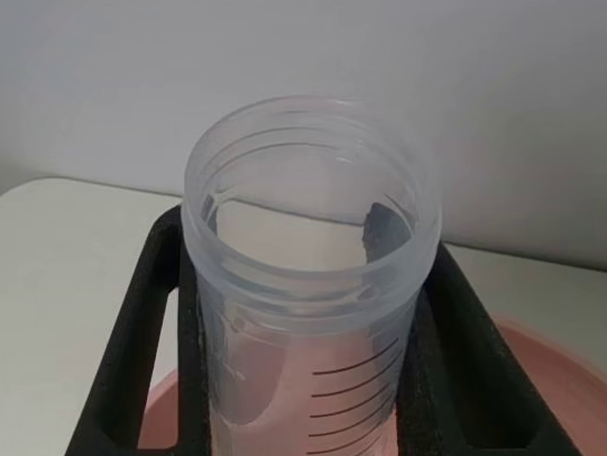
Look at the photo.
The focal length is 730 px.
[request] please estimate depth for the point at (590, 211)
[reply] Around 25.5cm
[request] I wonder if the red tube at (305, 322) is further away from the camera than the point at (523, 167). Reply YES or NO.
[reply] NO
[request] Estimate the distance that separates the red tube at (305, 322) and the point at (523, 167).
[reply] Around 16.3cm
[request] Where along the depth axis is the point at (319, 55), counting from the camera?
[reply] Around 21.0cm
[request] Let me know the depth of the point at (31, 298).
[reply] Around 26.7cm
